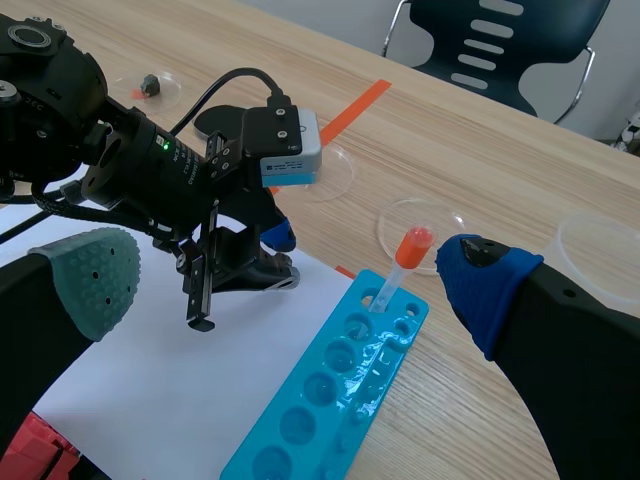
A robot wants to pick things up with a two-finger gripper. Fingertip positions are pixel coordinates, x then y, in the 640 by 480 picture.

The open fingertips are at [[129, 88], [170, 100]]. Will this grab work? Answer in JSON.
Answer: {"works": true}

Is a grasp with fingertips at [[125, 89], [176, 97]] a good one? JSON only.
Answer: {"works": true}

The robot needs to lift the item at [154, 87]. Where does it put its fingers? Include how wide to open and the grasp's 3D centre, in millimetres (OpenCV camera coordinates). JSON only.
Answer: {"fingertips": [[137, 89], [165, 96]], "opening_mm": 37, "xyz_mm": [-213, -176, 472]}

